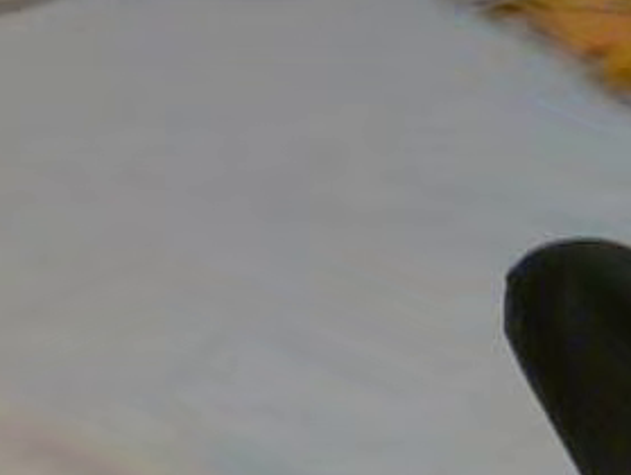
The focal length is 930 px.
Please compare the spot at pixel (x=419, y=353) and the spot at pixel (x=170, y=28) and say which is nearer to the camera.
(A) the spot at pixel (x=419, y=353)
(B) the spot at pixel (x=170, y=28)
(A)
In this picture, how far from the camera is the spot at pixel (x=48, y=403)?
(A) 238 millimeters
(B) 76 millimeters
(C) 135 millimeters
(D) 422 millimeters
(D)
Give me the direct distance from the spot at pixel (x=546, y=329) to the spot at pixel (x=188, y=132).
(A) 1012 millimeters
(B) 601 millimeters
(B)
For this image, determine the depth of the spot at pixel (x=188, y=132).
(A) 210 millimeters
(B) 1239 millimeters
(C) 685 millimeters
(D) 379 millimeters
(C)
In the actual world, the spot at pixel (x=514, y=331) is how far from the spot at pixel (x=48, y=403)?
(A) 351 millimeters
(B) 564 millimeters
(A)
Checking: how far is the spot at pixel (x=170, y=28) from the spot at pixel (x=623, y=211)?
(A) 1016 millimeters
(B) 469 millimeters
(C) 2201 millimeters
(B)
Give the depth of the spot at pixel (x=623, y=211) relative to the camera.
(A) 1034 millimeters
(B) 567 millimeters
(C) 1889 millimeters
(B)
